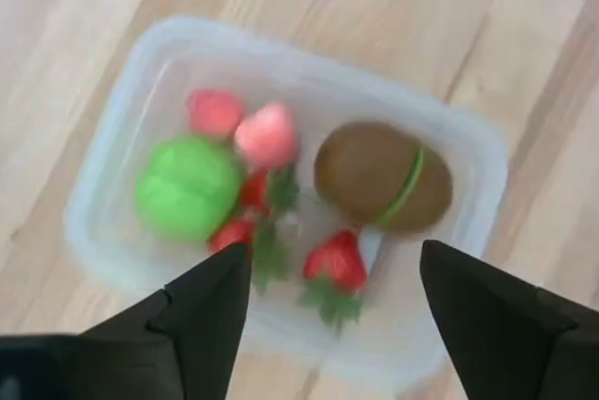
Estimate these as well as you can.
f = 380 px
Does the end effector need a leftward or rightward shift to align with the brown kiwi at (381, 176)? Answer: Right.
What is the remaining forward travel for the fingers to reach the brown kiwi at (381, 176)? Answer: About 55 millimeters.
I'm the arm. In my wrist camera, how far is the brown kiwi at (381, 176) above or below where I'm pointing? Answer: 9 millimeters up.
